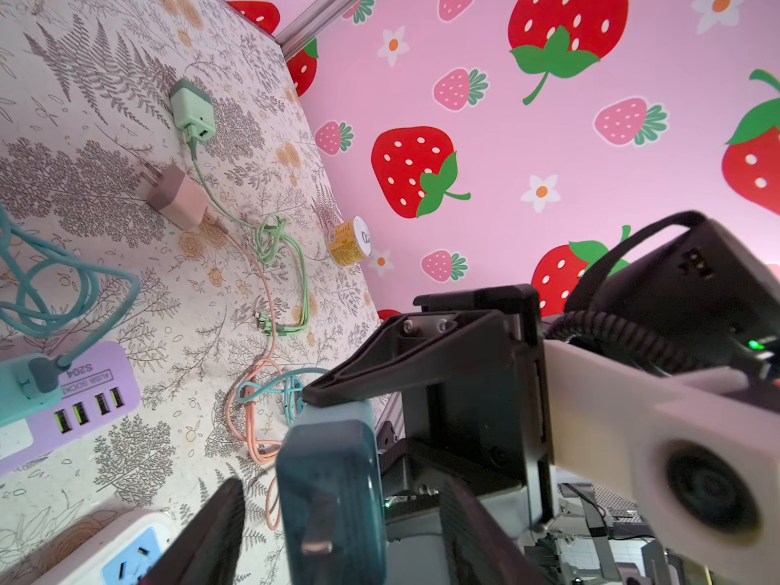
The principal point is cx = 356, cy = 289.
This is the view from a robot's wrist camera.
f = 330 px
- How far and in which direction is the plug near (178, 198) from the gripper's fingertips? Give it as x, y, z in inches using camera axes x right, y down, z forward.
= [-6.2, -5.8, 8.6]
